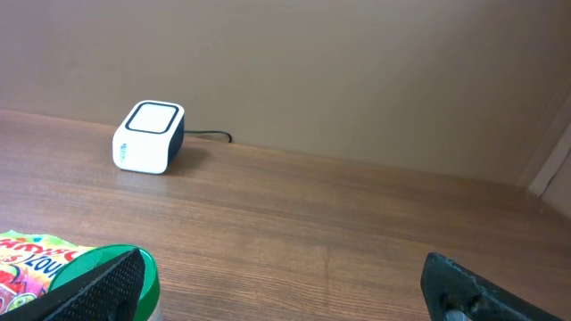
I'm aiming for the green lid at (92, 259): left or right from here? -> Left, judging by the image.
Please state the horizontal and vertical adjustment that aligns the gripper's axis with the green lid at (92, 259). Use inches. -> Go 5.4 in left and 3.1 in down.
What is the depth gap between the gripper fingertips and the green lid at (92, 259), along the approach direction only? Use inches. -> 3.3 in from the fingertips.
